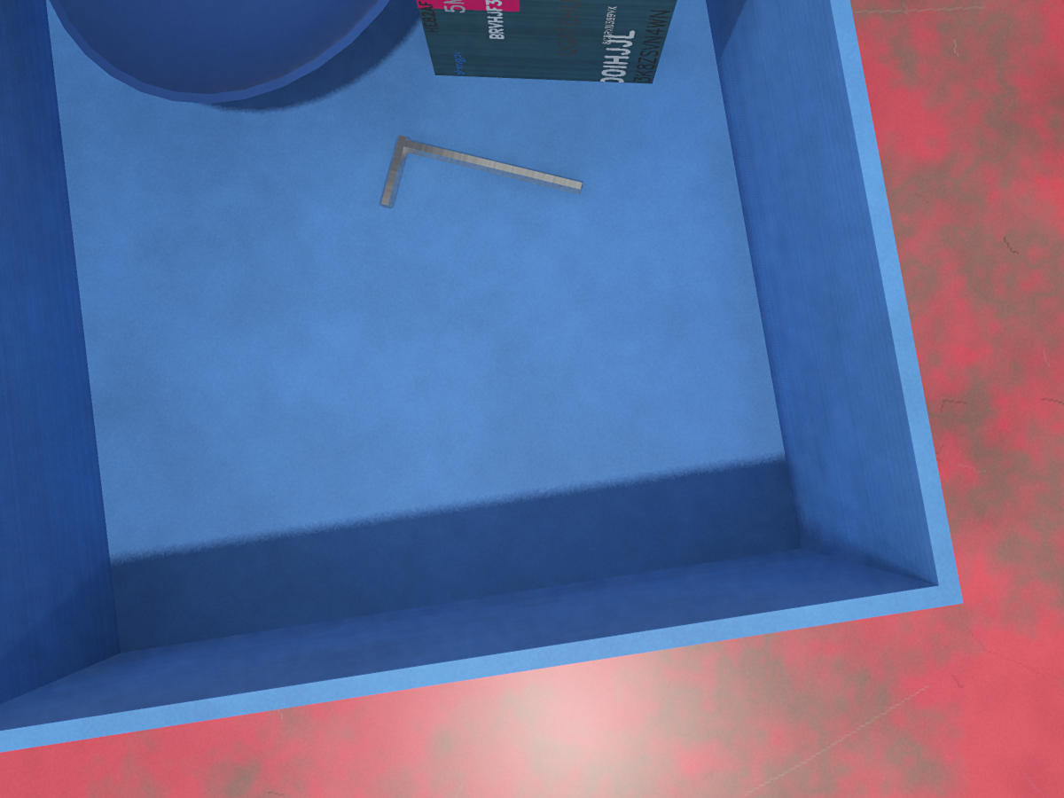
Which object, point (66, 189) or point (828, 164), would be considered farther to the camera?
point (66, 189)

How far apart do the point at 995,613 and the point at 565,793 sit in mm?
170

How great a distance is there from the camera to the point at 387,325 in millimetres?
349

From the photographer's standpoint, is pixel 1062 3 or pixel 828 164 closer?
pixel 828 164

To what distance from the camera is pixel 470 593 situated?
340 mm

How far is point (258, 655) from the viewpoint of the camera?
0.280 m

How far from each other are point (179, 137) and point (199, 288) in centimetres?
5.9

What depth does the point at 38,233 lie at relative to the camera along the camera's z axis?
0.326m

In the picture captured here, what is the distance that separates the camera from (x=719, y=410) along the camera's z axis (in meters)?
0.345

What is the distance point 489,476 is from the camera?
0.344 m

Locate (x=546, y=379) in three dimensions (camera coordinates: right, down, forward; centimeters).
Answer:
(0.5, -0.7, 34.7)

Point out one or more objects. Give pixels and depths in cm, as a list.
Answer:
- hex key (466, 161): 34.9 cm

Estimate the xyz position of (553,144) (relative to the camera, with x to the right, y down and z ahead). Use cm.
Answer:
(0.8, -9.6, 35.4)

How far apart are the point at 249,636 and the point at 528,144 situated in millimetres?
206

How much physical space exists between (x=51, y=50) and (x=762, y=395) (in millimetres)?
300

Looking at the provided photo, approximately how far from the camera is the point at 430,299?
1.146 ft

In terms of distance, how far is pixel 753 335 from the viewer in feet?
1.141

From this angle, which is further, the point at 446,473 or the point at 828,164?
the point at 446,473
